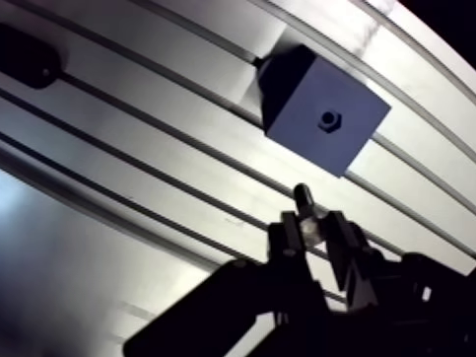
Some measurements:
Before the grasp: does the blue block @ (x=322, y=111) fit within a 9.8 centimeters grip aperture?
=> yes
